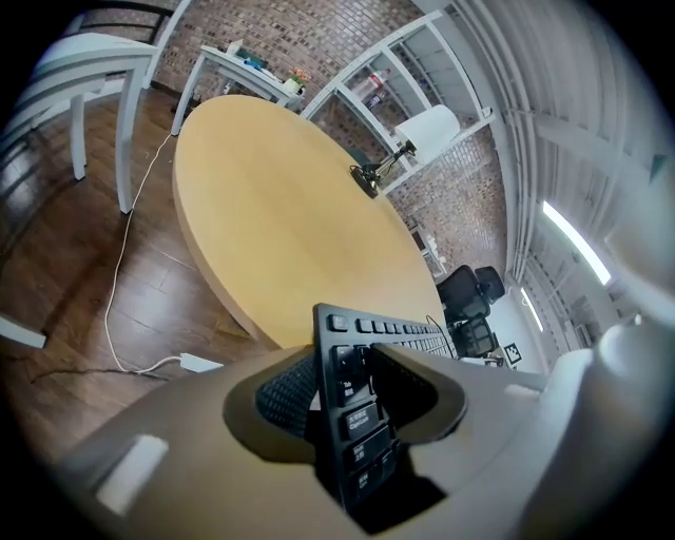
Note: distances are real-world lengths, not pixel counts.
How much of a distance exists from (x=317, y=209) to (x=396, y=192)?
2.194 metres

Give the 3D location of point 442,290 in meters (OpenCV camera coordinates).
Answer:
(1.015, 0.224, 1.410)

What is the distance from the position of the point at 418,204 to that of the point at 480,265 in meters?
2.788

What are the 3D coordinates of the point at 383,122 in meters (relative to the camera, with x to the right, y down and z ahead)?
(0.477, -1.596, 1.352)

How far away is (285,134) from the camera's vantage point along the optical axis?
0.958 feet

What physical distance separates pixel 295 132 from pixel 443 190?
240.4 centimetres

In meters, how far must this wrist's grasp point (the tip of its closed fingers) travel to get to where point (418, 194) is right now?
2.481

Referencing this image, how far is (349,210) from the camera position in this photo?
0.325 metres

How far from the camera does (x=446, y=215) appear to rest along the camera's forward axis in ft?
7.464

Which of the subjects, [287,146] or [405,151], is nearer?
[287,146]

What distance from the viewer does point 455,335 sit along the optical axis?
5.144 ft

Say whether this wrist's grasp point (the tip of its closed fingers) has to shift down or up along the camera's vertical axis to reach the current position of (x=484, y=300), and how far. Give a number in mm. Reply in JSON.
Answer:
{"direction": "down", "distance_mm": 229}

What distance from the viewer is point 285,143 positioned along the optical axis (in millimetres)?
267

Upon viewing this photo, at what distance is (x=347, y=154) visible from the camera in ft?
2.348

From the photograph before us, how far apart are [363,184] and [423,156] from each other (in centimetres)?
21.7

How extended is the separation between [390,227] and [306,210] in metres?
0.408

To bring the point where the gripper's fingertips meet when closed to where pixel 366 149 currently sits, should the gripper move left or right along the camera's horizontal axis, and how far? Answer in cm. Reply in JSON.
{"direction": "right", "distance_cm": 30.3}

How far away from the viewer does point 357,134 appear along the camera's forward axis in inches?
57.68

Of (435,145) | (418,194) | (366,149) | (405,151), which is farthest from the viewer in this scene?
(418,194)

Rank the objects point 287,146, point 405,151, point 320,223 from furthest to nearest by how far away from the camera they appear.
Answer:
1. point 405,151
2. point 287,146
3. point 320,223

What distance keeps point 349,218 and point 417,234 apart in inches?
103.15

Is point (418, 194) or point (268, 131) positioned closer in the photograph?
point (268, 131)

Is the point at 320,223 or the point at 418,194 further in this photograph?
the point at 418,194

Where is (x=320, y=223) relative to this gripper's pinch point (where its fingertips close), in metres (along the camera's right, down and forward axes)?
(-0.035, -0.116, 0.105)

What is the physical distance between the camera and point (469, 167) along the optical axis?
162.2 centimetres

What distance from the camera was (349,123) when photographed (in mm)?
1374

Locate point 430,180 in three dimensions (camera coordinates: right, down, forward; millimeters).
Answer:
(1253, -1203, 1857)
